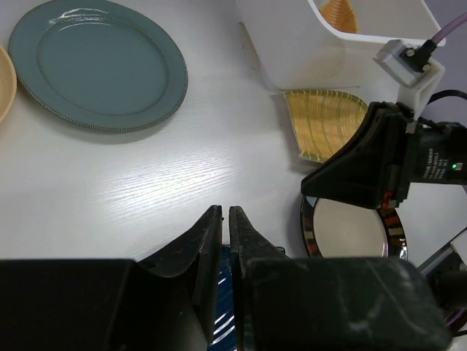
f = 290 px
**If the gripper's fingertips can go 85 centimeters, is the black-rimmed plate near (x=350, y=227) close enough to reach in a straight line?**
yes

**Would the gripper's fingertips need to travel 26 centimeters or less in a straight line to reach the yellow leaf near (x=325, y=121)?**
no

